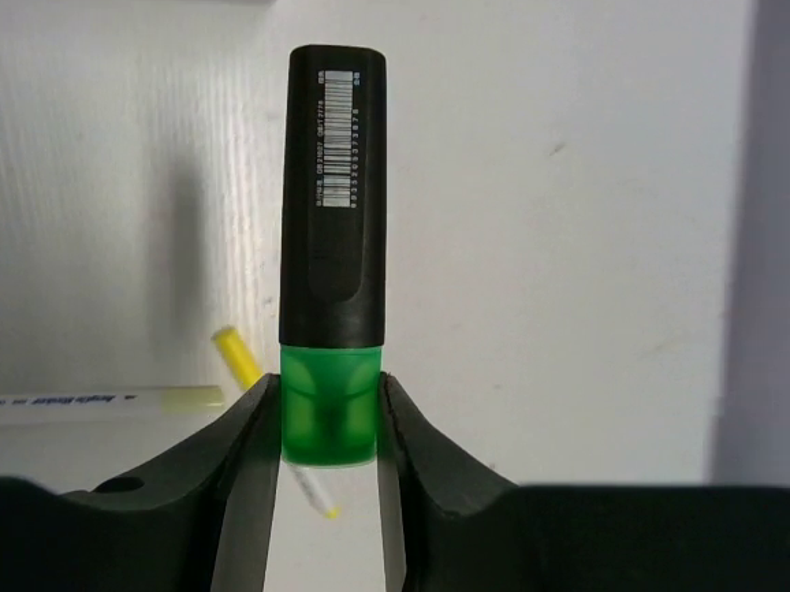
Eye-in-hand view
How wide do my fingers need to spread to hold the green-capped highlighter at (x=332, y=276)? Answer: about 1.0 inches
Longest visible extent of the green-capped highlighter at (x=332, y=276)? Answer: about 4.1 inches
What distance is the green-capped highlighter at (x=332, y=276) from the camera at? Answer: about 5.2 inches
